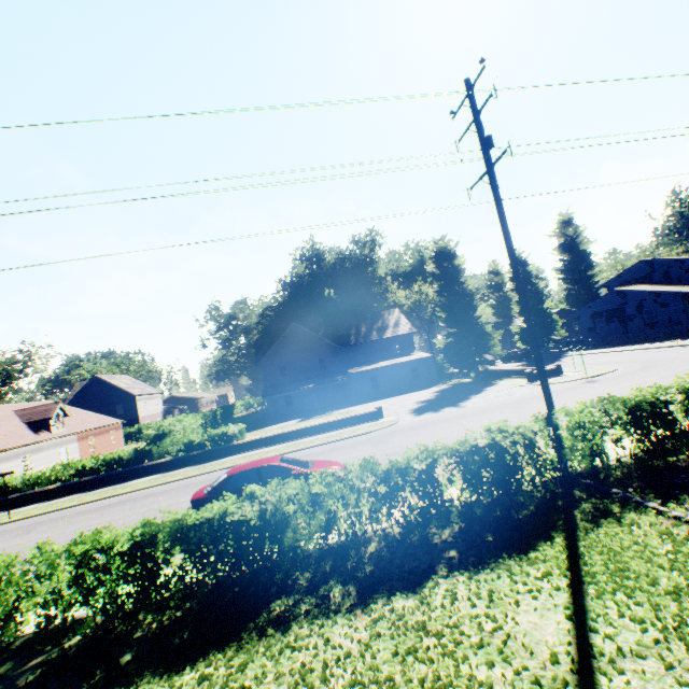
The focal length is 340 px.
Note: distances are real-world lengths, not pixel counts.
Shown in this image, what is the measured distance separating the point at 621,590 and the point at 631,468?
4927 mm

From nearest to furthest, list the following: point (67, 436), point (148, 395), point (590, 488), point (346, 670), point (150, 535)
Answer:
point (346, 670) < point (150, 535) < point (590, 488) < point (67, 436) < point (148, 395)

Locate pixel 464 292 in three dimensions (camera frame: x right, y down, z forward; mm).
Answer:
(12282, -5343, 35250)

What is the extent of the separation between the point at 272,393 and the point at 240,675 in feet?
111

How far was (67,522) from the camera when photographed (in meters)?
15.1

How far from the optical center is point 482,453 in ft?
25.1

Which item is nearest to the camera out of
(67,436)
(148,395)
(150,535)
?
(150,535)

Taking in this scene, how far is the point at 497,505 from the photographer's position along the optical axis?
830 cm

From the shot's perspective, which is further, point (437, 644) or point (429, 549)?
point (429, 549)

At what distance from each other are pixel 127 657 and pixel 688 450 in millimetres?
12805

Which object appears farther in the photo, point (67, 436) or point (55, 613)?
point (67, 436)

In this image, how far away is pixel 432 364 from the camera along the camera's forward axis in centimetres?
4088

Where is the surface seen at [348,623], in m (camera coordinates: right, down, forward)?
(0.06, 4.46, 5.50)

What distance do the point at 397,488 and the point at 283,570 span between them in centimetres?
285

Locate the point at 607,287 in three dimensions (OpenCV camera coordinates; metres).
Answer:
(39.33, -8.44, 51.47)

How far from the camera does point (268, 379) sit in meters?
42.8

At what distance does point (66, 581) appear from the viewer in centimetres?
735

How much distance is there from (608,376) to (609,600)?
21.9m

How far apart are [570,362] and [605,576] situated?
34185 mm

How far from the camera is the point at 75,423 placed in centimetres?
3991

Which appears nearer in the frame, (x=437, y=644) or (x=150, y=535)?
(x=437, y=644)

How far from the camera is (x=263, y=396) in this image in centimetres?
3756

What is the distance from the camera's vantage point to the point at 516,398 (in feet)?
69.4
